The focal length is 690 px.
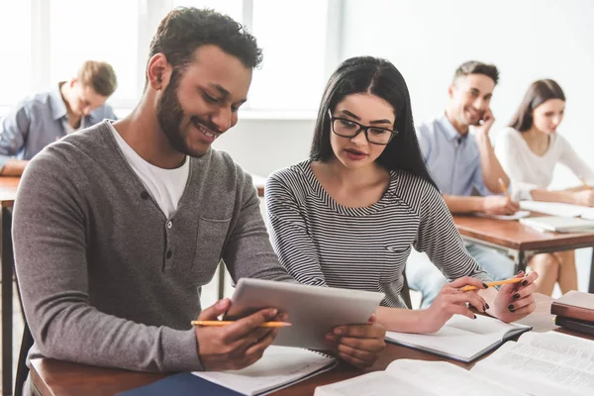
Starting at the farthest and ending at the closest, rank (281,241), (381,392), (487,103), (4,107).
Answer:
(4,107), (487,103), (281,241), (381,392)

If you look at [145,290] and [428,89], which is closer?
[145,290]

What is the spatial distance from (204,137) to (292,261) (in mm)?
440

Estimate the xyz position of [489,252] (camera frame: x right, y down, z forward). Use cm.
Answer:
(81, 23, 291)

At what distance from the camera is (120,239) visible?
4.35 feet

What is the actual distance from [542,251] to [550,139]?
52.7 inches

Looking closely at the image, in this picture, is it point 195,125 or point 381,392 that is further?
point 195,125

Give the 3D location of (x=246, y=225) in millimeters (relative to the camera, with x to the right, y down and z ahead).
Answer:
(-114, 61, 1546)

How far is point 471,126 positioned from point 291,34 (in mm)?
2230

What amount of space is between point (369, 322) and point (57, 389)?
536 mm

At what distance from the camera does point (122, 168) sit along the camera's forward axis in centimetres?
133

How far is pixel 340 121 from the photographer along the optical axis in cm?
176

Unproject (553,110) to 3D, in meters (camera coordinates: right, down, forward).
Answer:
(1.32, -0.45, 3.58)

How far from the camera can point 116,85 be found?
3.61 m

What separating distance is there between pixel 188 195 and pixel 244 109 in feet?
12.8

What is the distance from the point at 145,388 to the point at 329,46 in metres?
4.75

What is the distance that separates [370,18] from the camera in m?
5.30

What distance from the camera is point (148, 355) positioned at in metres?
1.10

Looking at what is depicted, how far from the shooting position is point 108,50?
4.60 meters

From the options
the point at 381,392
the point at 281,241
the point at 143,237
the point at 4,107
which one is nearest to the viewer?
the point at 381,392

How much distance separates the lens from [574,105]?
12.9 feet

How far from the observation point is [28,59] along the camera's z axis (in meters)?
4.36
